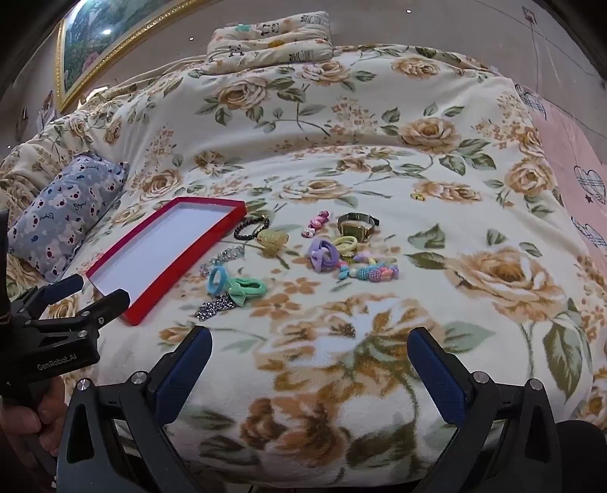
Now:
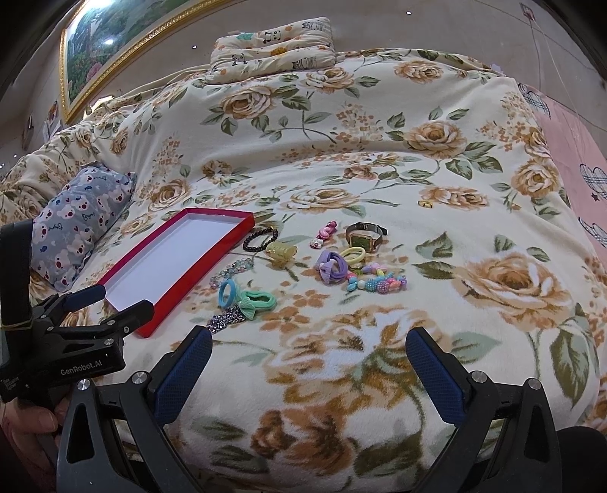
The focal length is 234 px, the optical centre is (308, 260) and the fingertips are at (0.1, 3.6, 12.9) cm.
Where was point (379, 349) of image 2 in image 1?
[371, 336]
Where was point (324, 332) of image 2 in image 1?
[315, 319]
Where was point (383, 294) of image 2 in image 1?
[375, 282]
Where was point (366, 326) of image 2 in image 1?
[357, 314]
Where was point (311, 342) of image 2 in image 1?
[302, 329]
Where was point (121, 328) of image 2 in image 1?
[96, 319]
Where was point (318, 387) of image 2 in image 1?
[308, 375]
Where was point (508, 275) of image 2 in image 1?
[501, 268]
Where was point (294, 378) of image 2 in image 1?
[284, 365]
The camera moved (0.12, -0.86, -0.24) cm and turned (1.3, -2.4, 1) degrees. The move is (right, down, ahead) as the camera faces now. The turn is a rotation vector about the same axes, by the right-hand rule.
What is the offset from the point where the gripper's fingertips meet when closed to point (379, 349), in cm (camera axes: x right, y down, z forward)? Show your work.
In image 1: (371, 336)
Lens distortion: small
Corrected for the turn = (371, 336) rotated by (-1.3, 2.4, -1) degrees = (384, 342)
Parallax in y = 342 − 349 = -7 px, too small to triangulate
Depth by eye ≈ 18.3 cm
Right of the camera ≈ 6.1 cm
Down from the camera ≈ 7.6 cm
From the fingertips = (right, down, depth) − fingertips = (6.1, 7.6, 18.3) − (0.1, 3.6, 12.9) = (6.0, 4.0, 5.4) cm
Would closing now pinch that exact spot? no
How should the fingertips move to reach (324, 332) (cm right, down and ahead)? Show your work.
In image 1: (315, 319)
Lens distortion: small
Corrected for the turn = (315, 319) rotated by (-1.3, 2.4, -1) degrees = (326, 325)
Parallax in y = 325 − 332 = -7 px, too small to triangulate
Depth by eye ≈ 21.0 cm
Right of the camera ≈ 1.5 cm
Down from the camera ≈ 6.7 cm
From the fingertips = (right, down, depth) − fingertips = (1.5, 6.7, 21.0) − (0.1, 3.6, 12.9) = (1.4, 3.1, 8.1) cm
Would closing now pinch that exact spot? no
